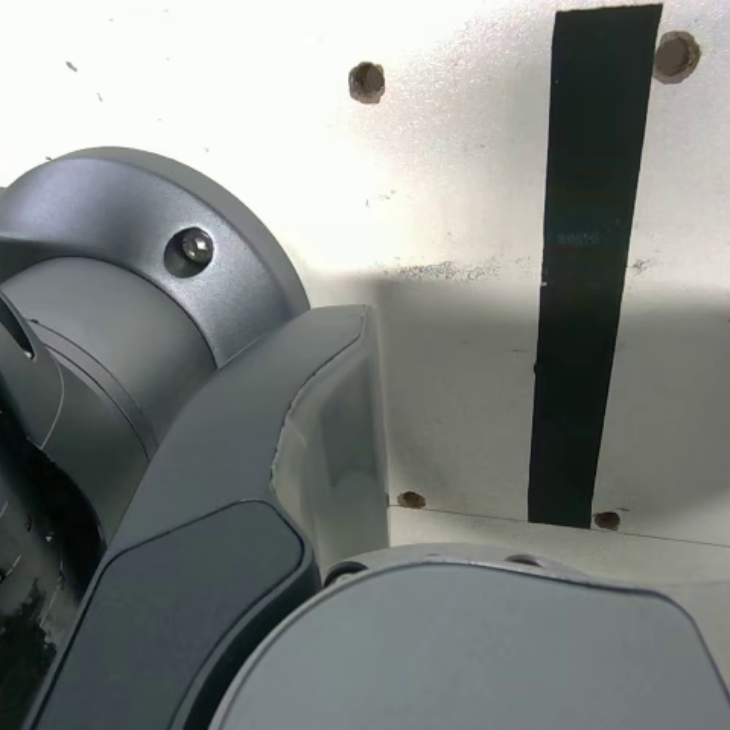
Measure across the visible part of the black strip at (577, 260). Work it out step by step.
True size ≈ 2.0 cm
Endpoints: (543, 256), (626, 267)
Apparent size = √((626 - 543)² + (267 - 256)²) = 84 px
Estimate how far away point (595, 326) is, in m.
0.156
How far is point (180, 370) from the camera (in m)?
0.150
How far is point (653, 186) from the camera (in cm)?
13.3
